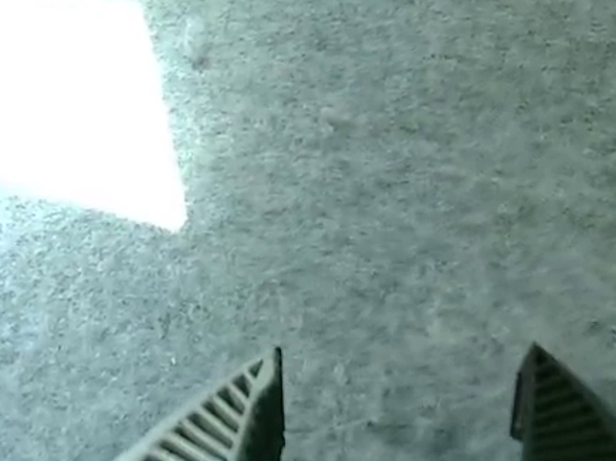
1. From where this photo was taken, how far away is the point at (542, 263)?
21.2 cm
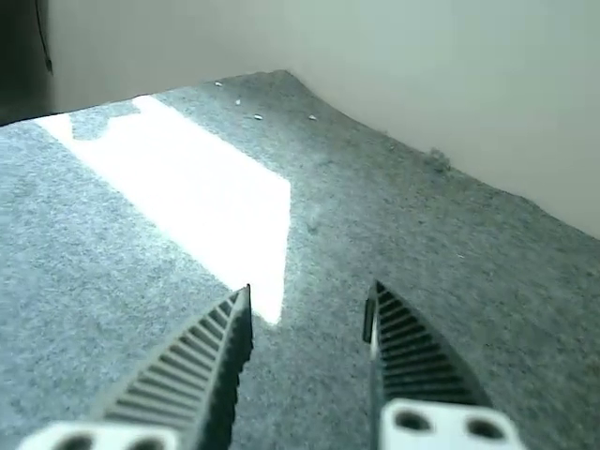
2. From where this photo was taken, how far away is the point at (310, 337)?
26.4 cm
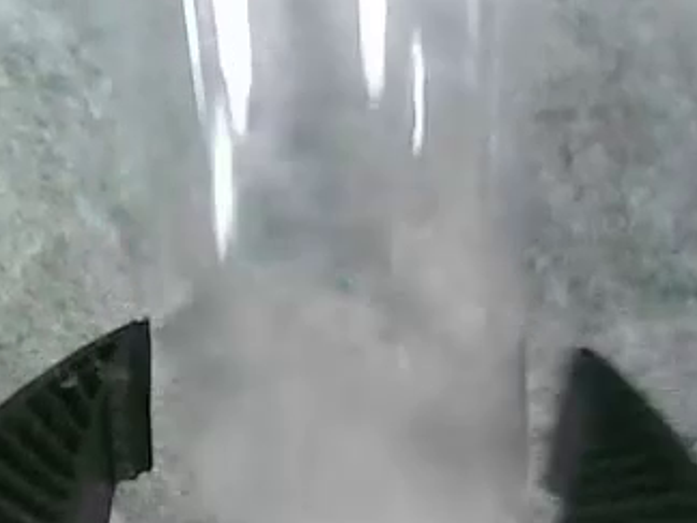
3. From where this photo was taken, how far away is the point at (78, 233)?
15.2 cm
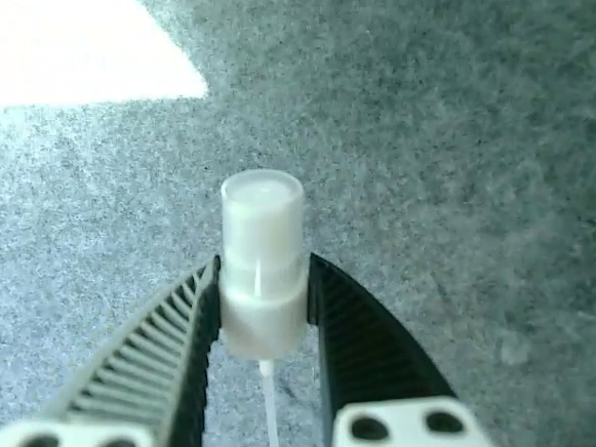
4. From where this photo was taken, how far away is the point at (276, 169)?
22.4 cm
